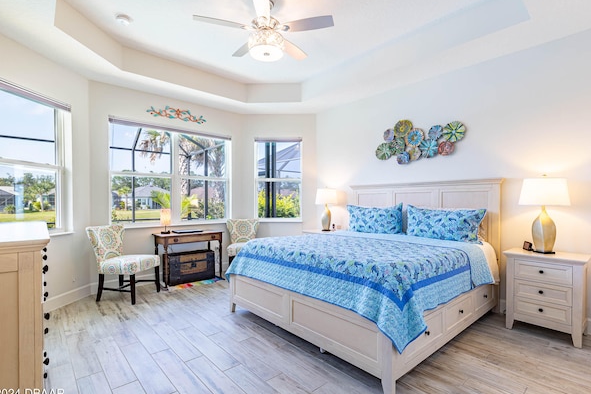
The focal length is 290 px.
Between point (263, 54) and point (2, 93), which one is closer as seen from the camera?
point (263, 54)

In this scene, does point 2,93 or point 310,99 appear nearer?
point 2,93

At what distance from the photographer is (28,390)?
1272 millimetres

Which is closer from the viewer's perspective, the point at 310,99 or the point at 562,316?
the point at 562,316

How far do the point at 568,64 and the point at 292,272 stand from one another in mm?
3278

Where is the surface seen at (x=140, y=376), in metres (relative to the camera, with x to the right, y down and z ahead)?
(-1.07, 1.25, 2.05)

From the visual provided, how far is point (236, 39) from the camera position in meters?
3.32

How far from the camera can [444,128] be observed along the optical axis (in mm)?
3595

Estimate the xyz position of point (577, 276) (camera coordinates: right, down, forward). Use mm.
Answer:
(2319, 654, 2319)

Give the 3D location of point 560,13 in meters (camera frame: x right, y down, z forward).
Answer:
(2.21, -1.53, 2.38)

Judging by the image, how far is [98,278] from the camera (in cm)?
387

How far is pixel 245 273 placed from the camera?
2.99 meters

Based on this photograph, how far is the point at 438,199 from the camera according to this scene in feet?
11.8

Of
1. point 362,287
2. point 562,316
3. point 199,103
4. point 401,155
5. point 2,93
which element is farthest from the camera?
point 199,103

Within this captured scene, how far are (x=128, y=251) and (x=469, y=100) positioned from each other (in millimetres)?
4871

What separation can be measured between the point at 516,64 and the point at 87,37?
4432mm

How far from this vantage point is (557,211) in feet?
9.20

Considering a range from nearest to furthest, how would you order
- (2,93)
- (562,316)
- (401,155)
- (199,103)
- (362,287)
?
(362,287) → (562,316) → (2,93) → (401,155) → (199,103)

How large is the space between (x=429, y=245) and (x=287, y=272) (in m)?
1.38

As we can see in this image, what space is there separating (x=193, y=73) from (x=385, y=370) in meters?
4.15

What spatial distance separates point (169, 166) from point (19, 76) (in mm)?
1977

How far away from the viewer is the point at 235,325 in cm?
284

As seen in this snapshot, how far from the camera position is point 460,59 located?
3165mm
